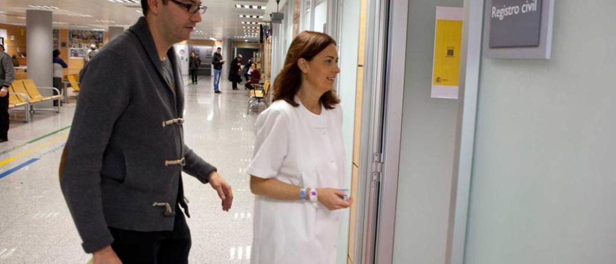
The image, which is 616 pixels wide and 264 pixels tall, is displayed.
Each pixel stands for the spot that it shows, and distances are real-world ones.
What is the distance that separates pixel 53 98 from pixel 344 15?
12052mm

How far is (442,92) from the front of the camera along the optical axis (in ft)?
8.45

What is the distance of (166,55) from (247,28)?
28.9 meters

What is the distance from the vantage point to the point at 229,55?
44375 millimetres

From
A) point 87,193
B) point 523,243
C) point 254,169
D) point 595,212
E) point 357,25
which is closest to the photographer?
point 595,212

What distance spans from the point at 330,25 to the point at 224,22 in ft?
70.1

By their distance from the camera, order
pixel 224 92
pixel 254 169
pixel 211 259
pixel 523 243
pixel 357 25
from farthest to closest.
1. pixel 224 92
2. pixel 211 259
3. pixel 357 25
4. pixel 254 169
5. pixel 523 243

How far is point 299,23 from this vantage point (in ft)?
27.2

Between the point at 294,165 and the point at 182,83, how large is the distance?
0.52 m

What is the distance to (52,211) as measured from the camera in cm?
534

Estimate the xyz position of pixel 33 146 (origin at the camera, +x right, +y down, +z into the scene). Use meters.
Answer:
(-4.56, 0.24, 8.98)

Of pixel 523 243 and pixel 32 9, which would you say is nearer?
pixel 523 243

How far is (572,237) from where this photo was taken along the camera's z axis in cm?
95

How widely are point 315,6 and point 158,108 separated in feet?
13.3

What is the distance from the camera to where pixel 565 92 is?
100 centimetres

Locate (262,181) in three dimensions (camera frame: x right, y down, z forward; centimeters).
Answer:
(-17, 19, 207)

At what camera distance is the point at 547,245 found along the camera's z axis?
103 centimetres

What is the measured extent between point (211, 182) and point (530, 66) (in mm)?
1313

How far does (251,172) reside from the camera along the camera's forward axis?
2074 mm

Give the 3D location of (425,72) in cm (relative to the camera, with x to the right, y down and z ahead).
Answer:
(59, -30, 273)

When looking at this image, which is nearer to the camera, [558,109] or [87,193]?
[558,109]

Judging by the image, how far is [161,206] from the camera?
1705mm

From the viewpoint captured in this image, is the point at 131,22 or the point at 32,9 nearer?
the point at 32,9
